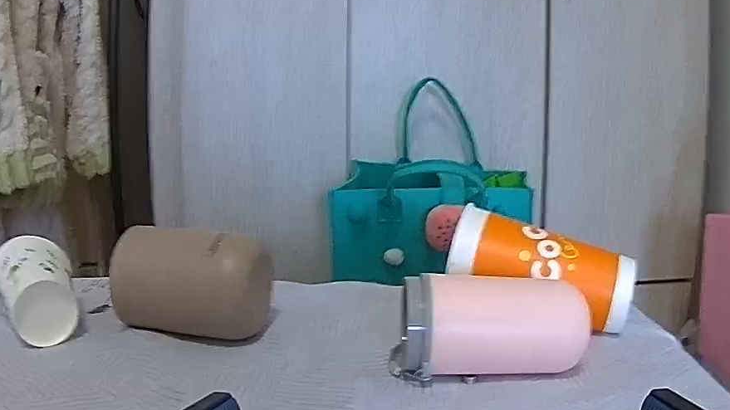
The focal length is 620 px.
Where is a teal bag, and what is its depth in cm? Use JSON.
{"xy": [376, 212], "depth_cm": 87.9}
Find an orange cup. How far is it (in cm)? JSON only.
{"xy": [497, 246], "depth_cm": 44.8}
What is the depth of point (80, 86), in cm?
88.1
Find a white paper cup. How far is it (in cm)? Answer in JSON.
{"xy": [26, 271], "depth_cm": 37.5}
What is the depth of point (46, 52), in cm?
82.6
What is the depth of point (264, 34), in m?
0.98
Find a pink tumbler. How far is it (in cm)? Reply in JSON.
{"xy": [464, 324], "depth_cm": 35.7}
